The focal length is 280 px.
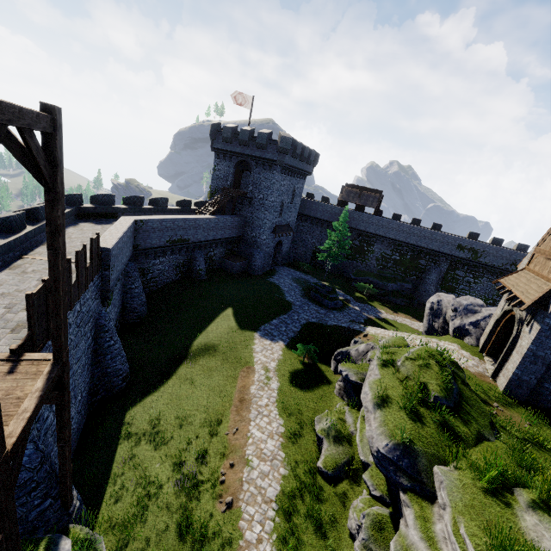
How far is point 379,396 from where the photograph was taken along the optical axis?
469 inches

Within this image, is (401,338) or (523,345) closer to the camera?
(523,345)

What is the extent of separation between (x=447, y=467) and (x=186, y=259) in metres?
26.8

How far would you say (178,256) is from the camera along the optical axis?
28406 mm

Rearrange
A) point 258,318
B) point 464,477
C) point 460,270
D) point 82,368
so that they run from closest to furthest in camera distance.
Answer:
point 464,477 → point 82,368 → point 258,318 → point 460,270

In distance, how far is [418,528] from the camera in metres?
8.05

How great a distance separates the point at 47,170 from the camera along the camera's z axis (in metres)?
5.50

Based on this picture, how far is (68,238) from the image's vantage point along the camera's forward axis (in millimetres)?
17766

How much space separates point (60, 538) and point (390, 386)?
1235cm

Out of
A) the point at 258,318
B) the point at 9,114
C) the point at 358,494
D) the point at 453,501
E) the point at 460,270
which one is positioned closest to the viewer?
the point at 9,114

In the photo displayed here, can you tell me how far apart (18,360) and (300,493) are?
11.0 metres

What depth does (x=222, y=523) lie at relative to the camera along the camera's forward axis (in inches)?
401

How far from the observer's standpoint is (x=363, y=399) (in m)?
12.4

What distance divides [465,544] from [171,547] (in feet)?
30.5

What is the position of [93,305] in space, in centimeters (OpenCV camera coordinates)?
(-953, 155, 1442)

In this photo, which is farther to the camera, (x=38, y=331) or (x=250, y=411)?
(x=250, y=411)

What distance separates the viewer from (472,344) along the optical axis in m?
19.8

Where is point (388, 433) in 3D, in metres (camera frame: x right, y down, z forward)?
(4.14, 5.77, 10.07)

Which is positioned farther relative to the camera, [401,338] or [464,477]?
[401,338]

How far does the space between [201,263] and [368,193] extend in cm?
2887

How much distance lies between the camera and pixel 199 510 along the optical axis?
10.7 meters

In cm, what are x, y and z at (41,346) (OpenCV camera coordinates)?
(-733, 223, 864)

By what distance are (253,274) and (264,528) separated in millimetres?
27841
